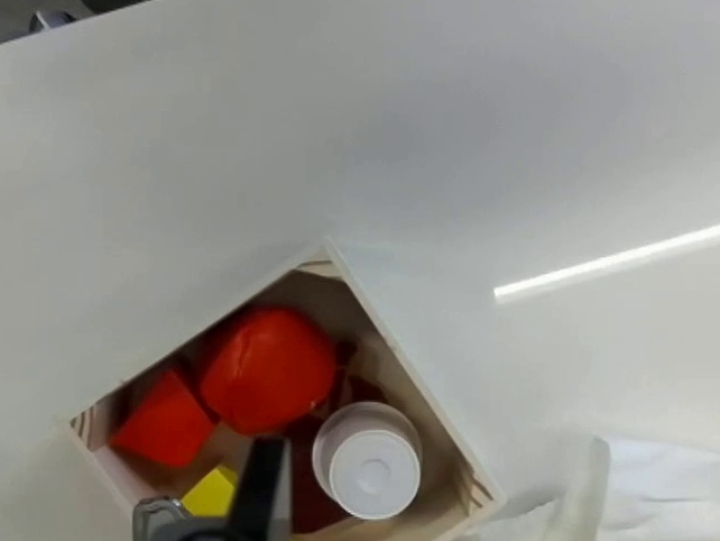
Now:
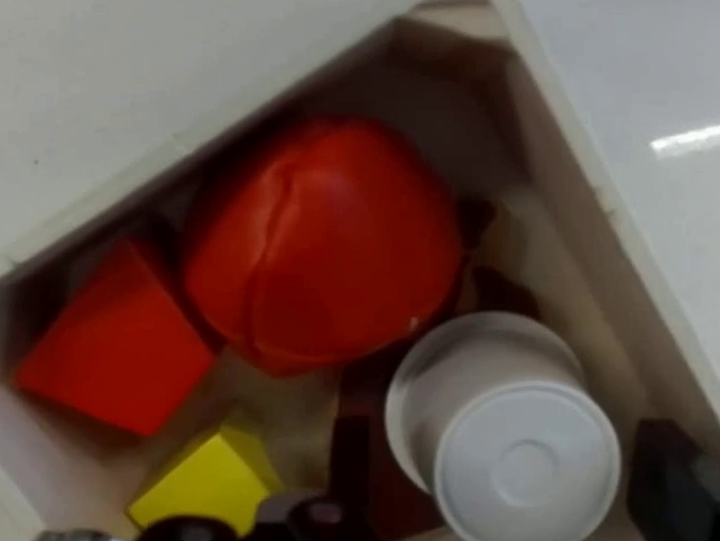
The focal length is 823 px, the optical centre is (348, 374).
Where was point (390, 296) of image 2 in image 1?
[299, 392]
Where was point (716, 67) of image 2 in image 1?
[469, 269]
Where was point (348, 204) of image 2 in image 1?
[276, 349]
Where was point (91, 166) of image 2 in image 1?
[144, 331]
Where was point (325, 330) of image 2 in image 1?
[268, 409]
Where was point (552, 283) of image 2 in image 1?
[393, 381]
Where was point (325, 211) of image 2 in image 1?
[265, 353]
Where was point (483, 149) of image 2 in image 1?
[351, 315]
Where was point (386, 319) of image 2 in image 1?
[297, 403]
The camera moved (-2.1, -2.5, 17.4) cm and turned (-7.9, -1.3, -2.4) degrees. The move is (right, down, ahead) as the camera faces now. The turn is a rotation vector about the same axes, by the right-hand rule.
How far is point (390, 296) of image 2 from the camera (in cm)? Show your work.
Match in image 1: (299, 392)
Lens distortion: small
Corrected for the turn = (299, 392) rotated by (7.9, 1.3, 2.4) degrees = (319, 276)
Shift in x = 319 − 390 = -71 px
Pixels from centre = 319 − 348 = -29 px
Depth = (focal length × move right − pixels from centre × move ahead) / shift = (823 × (-2.1) − (-29) × 17.4) / (-71) = (-1728.3 − (-504.6)) / (-71) = -1223.7 / (-71) = 17.2 cm
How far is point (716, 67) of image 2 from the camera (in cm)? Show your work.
Match in image 1: (469, 269)
Lens distortion: small
Corrected for the turn = (469, 269) rotated by (7.9, 1.3, 2.4) degrees = (499, 156)
Shift in x = 499 − 716 = -217 px
Pixels from centre = 499 − 348 = 151 px
Depth = (focal length × move right − pixels from centre × move ahead) / shift = (823 × (-2.1) − 151 × 17.4) / (-217) = (-1728.3 − 2627.4) / (-217) = -4355.7 / (-217) = 20.1 cm
